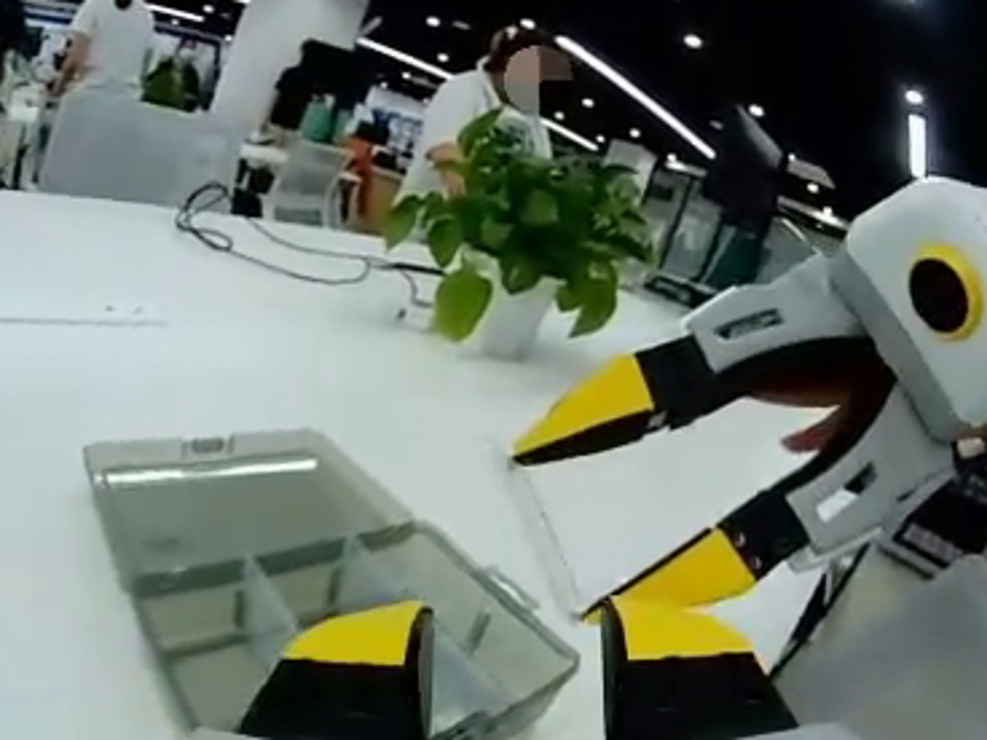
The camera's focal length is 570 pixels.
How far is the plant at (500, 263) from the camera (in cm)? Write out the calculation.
Physical size ≈ 27.3 cm
Edges: (451, 336), (570, 161)
Size in pixels = √((570 - 451)² + (336 - 161)²) = 212 px
Depth = focal length × physical size / size in pixels = 570 × 27.3 / 212 = 73.4 cm
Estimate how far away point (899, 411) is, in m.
0.154
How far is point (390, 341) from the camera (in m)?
0.677
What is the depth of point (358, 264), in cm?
99.8
